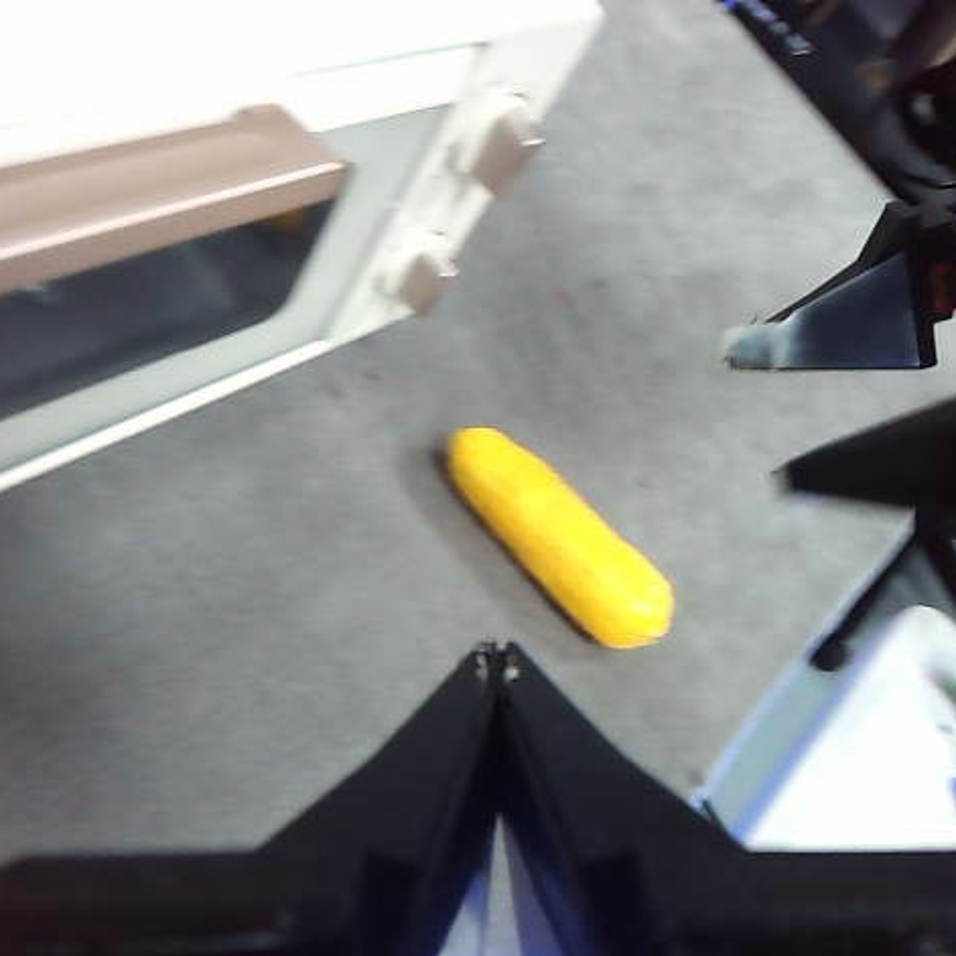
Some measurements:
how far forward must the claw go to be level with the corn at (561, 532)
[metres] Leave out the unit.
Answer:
0.290
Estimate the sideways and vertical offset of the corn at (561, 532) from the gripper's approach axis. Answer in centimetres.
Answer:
right: 2.9; down: 9.9
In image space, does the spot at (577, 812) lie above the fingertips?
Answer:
no
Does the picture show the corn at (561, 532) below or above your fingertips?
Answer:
above
